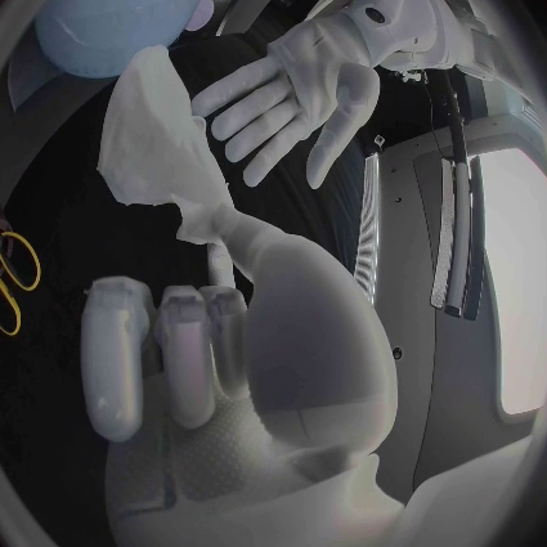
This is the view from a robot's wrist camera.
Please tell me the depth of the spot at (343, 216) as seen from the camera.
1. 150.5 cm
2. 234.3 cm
1

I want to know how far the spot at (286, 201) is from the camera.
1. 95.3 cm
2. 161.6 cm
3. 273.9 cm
1

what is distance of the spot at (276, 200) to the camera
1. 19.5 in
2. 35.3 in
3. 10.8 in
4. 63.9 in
2

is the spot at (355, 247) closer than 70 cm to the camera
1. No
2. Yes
1

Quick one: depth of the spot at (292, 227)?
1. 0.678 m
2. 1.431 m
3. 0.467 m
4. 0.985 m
4

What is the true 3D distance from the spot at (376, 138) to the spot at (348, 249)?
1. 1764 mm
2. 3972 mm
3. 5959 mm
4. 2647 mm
1

